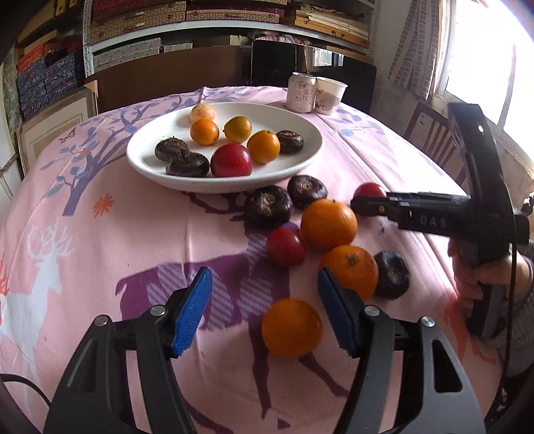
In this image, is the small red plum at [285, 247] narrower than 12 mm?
nope
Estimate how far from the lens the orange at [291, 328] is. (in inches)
Roughly 3.8 in.
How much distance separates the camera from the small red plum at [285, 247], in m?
Roughly 0.145 m from the viewpoint.
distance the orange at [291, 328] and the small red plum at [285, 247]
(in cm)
I'd say 6.1 cm.
